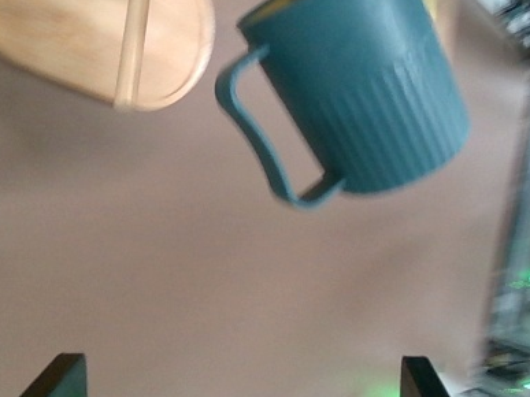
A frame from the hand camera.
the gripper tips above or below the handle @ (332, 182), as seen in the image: Below.
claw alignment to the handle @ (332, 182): 3 centimetres right, then 5 centimetres up.
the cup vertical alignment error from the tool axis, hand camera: 10 centimetres up.
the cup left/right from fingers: 4 centimetres right.
